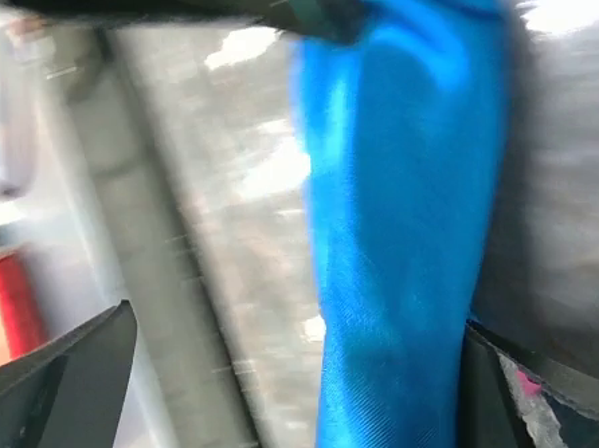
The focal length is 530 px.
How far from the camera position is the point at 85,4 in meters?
0.116

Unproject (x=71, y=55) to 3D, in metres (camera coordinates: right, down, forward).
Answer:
(-0.135, -0.100, 0.310)

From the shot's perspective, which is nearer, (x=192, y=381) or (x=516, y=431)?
(x=516, y=431)

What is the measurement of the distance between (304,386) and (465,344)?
112 mm

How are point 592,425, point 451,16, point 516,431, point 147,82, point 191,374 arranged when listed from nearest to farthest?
point 592,425 < point 516,431 < point 451,16 < point 147,82 < point 191,374

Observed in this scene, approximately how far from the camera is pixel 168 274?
29.5 cm

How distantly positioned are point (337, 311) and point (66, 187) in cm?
33.8

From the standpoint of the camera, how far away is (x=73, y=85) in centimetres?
32.6

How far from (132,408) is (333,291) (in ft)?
1.163

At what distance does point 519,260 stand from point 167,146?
0.598ft

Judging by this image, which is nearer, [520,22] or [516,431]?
[516,431]

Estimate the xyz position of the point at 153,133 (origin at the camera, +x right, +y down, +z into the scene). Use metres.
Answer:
(-0.074, -0.046, 0.266)

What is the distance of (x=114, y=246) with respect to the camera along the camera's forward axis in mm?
344

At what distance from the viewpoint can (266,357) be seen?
235 mm

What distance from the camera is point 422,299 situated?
11.8cm

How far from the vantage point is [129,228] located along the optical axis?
32.0cm

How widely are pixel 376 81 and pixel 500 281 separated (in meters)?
0.060

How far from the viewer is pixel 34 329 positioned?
573 mm

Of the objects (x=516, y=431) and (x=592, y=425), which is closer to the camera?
(x=592, y=425)

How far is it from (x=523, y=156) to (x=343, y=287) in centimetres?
5.2

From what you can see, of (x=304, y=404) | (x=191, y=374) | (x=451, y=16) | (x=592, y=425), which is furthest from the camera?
(x=191, y=374)

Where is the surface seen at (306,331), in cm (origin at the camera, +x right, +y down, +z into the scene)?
(0.3, 4.3, 20.6)

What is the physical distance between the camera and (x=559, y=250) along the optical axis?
12.2 centimetres
